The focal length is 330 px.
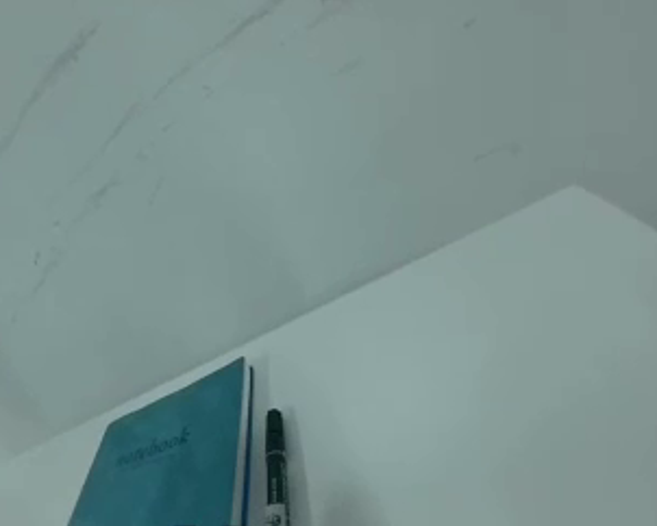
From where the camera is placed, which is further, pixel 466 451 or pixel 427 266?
pixel 427 266

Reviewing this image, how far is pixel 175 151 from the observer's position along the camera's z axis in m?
0.354

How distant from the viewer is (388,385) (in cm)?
15.6

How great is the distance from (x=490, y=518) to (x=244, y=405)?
13.0 cm

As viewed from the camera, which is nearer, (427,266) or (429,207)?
(427,266)

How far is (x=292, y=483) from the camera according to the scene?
12.6cm

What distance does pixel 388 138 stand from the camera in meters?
0.386

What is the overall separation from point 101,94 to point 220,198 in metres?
0.183

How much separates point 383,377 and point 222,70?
0.335 meters

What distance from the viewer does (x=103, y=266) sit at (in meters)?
0.387

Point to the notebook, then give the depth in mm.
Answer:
[157,448], 163 mm

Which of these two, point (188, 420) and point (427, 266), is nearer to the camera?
point (188, 420)

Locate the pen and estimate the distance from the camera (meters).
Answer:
(275, 457), 0.134 meters

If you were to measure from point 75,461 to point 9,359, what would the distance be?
0.429 metres

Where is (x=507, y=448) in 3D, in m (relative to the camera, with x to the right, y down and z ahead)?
(0.070, 0.061, 0.109)

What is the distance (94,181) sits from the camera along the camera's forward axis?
34.5 centimetres

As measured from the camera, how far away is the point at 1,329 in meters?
0.388

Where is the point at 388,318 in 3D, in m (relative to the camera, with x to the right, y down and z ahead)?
(0.035, 0.031, 0.197)

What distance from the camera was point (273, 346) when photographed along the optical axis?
222 mm
